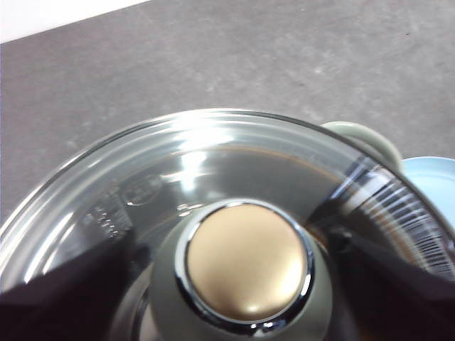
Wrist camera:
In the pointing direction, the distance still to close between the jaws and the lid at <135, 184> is 4.6 centimeters.
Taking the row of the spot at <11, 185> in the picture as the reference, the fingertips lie below it.
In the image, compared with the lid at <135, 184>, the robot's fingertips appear lower.
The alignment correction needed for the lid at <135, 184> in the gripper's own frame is 5.3 centimeters left and 0.4 centimeters up.
